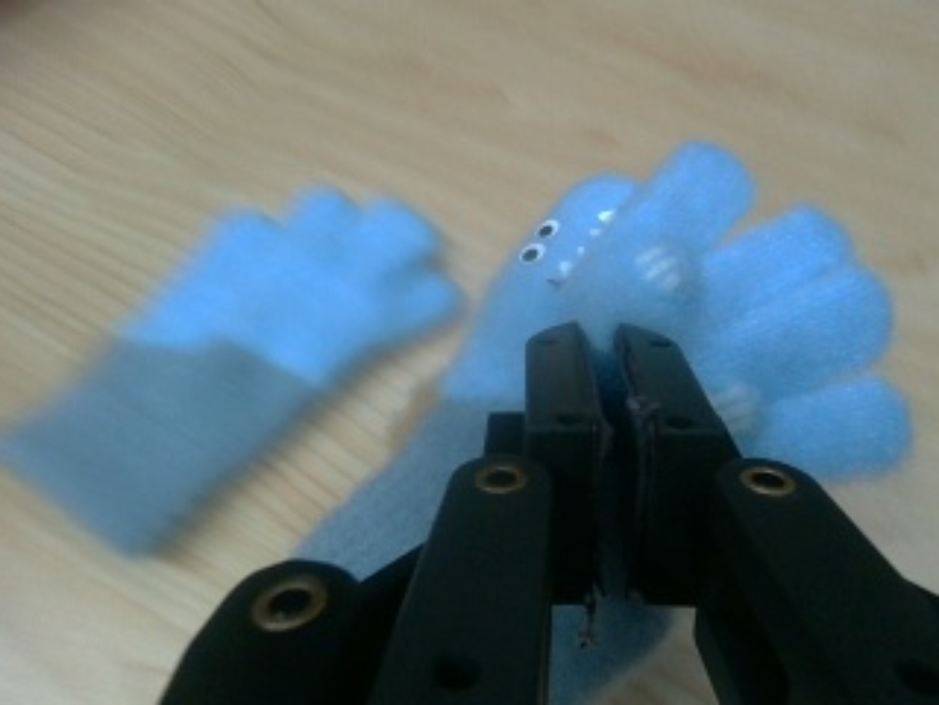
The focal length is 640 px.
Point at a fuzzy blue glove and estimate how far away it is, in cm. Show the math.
Position in the image: (303, 292)
Opposite edges: (48, 495), (409, 209)
Size in the image = sqrt((409 - 48)^2 + (495 - 209)^2) = 461 px
Actual size: about 12.9 cm
Depth = focal length * actual size / size in the image = 640 * 12.9 / 461 = 17.9 cm
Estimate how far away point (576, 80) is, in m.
0.262
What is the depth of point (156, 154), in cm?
24.1
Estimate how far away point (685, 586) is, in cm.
7.9
